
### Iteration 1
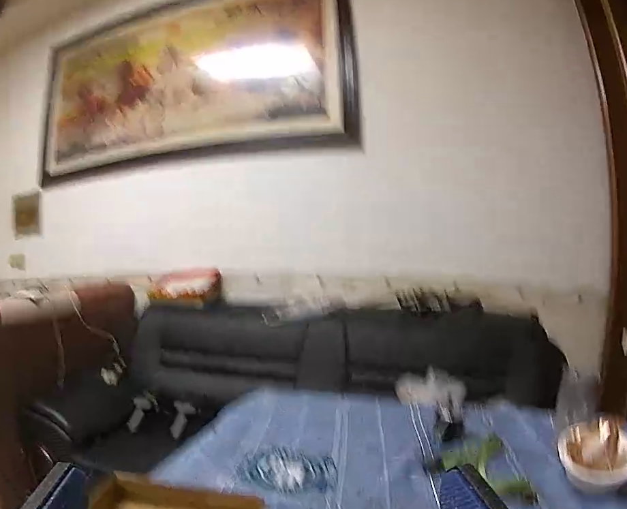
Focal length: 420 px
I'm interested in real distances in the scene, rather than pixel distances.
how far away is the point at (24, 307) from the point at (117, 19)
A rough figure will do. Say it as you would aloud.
Six feet
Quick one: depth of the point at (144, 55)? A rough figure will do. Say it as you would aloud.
Seven feet
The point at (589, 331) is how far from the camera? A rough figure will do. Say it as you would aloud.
Five feet

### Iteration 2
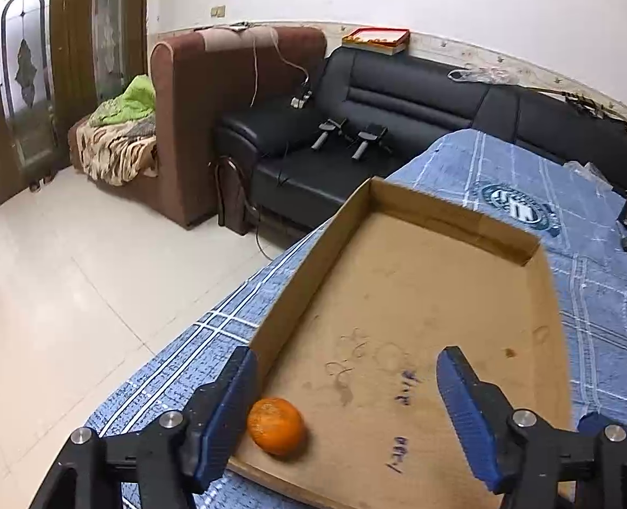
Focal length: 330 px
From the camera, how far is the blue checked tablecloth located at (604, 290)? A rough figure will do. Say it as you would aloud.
One foot
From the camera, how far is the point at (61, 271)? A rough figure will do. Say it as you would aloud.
Four feet
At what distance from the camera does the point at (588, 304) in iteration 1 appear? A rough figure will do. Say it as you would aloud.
Five feet
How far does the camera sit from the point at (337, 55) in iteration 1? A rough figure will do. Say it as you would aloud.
Six feet
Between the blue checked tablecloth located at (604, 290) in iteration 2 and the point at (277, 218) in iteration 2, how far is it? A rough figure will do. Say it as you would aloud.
Four feet
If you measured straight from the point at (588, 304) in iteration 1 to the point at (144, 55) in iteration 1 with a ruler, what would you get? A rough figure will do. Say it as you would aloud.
Eight feet
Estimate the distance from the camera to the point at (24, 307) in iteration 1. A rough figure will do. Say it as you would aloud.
Four feet
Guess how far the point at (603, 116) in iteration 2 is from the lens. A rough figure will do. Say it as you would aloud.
Three feet
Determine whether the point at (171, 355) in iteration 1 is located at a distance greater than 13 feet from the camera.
No
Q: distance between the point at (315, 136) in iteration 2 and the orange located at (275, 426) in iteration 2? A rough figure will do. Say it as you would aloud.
Five feet
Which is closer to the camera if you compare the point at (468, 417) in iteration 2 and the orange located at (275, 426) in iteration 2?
The point at (468, 417) in iteration 2
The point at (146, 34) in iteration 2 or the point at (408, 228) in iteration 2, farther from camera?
The point at (146, 34) in iteration 2
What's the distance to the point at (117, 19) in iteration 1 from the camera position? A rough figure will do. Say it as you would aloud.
Seven feet
